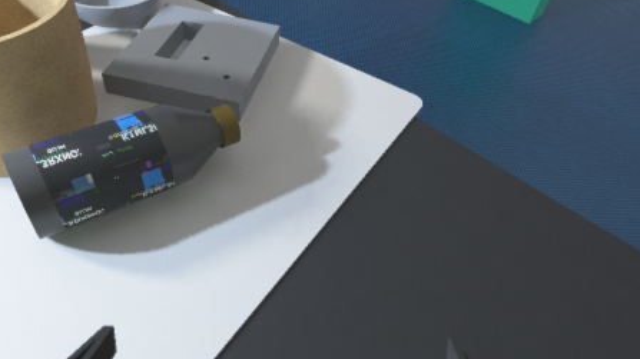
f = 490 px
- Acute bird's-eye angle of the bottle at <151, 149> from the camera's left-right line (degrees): 36
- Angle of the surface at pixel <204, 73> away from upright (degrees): 90
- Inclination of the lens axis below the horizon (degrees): 46
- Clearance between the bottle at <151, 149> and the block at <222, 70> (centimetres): 2.7
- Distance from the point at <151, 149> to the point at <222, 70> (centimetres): 13.9
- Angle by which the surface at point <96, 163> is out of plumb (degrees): 52
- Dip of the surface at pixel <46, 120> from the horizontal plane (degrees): 87
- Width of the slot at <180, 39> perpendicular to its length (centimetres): 2.2
